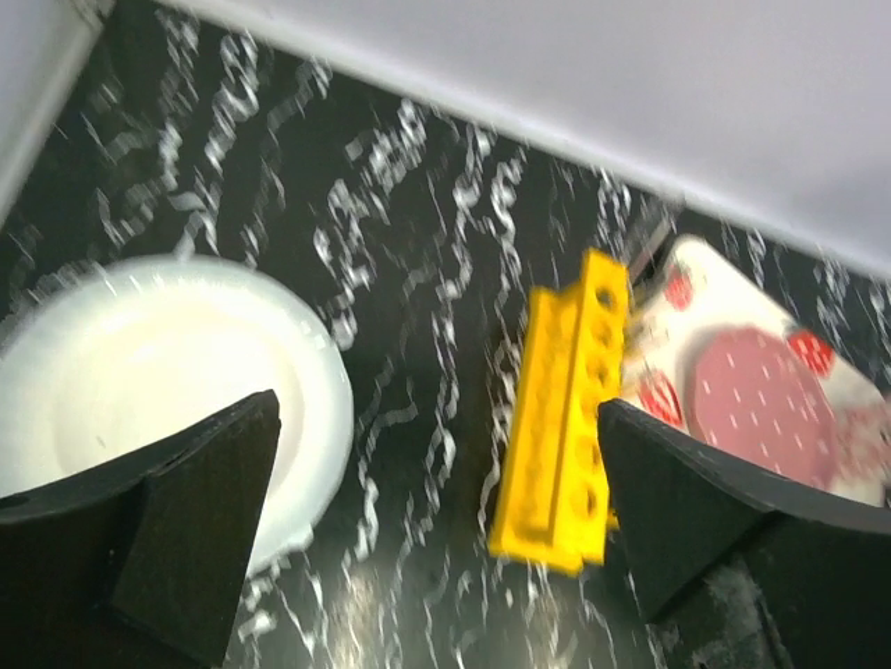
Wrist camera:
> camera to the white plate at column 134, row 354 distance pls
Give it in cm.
Approx. 35.6 centimetres.
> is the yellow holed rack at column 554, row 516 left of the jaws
No.
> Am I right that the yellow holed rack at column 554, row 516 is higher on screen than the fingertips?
No.
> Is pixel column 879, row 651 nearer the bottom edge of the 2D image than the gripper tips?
Yes.
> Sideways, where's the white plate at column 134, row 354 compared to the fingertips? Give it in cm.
20.6 centimetres to the left.
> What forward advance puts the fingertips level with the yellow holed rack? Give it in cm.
Approx. 6.0 centimetres.
